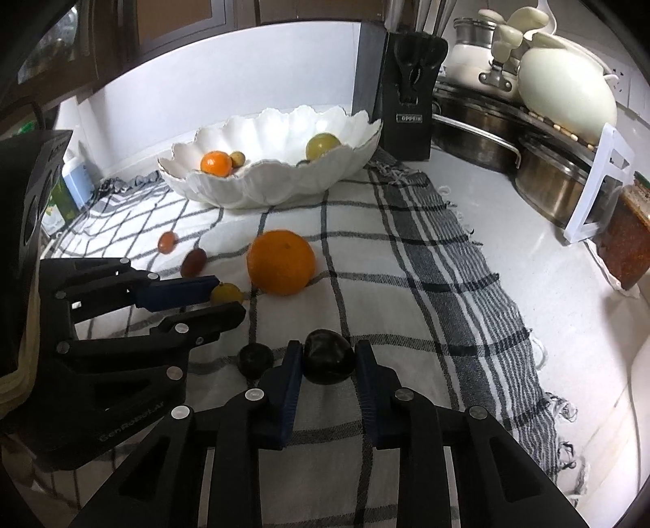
For the point at x=135, y=338 and the point at x=210, y=132, which is farther from the camera? Use a full sentence.
Answer: As for the point at x=135, y=338 and the point at x=210, y=132, the farther away is the point at x=210, y=132.
What's the distance to the point at x=453, y=81 from the camera position? Use a full sentence.
Answer: The distance from the camera to the point at x=453, y=81 is 10.8 in.
How far into the scene is the point at x=362, y=355, counting from the camera? Use a full sentence.
Answer: Relative to the camera, the point at x=362, y=355 sits at a depth of 4.1 in.
Distance of the point at x=152, y=233 from the lens? Use a full sentence.
Answer: Looking through the camera, the point at x=152, y=233 is about 9.5 in away.
From where this photo was taken, how far away is the point at x=150, y=106? Answer in a sentence.
Answer: The camera's distance to the point at x=150, y=106 comes out to 11.7 in.
what is distance of the point at x=402, y=277 to the camera
Use a full sentence.
Answer: Measured from the camera, the point at x=402, y=277 is 7.0 in away.
